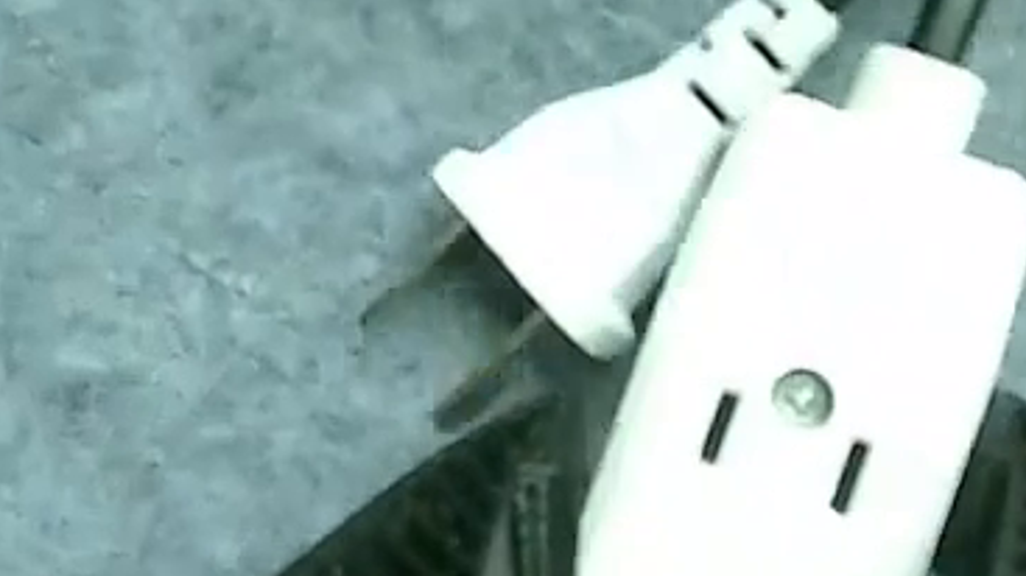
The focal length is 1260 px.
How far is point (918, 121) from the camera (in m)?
0.108
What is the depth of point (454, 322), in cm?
12.9
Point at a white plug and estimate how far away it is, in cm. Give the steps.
Position in the image: (820, 353)
Edges: (658, 306), (979, 420)
Size in pixels = sqrt((979 - 658)**2 + (420 - 306)**2) = 341 px
True size ~ 2.8 cm
Depth = focal length * true size / size in pixels = 1260 * 2.8 / 341 = 10.3 cm
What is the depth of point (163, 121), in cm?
13.1
